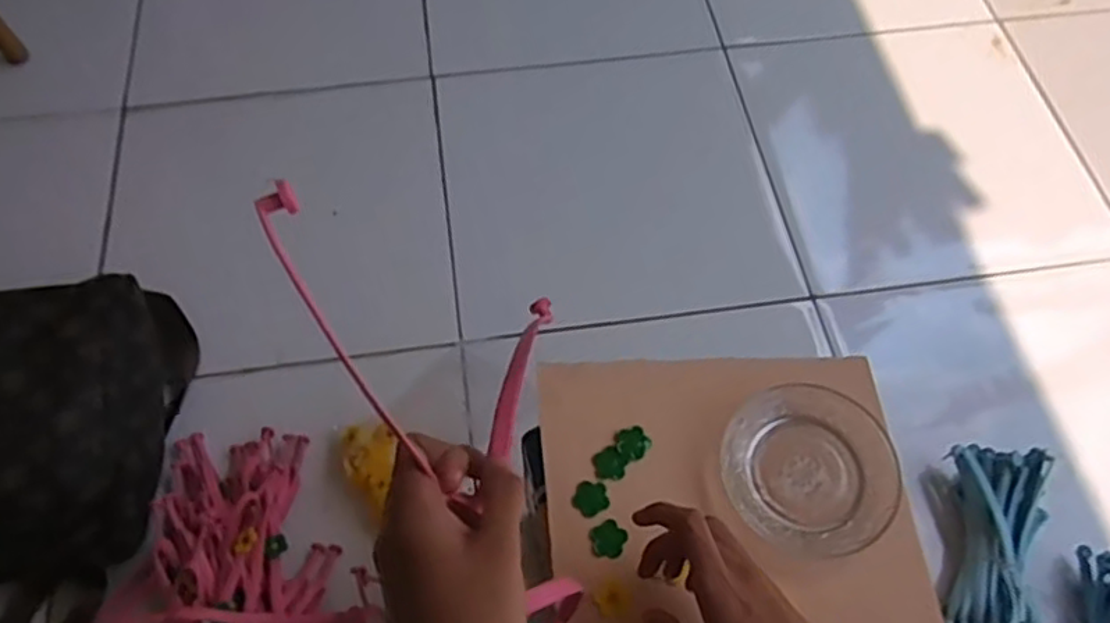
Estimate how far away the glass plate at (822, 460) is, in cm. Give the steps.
Edges: (720, 470), (900, 470)
Real size ~ 12.0 cm
Apparent size = 900 - 720 = 180 px
Focal length ~ 780 px
Distance = focal length * real size / apparent size = 780 * 12.0 / 180 = 52.0 cm
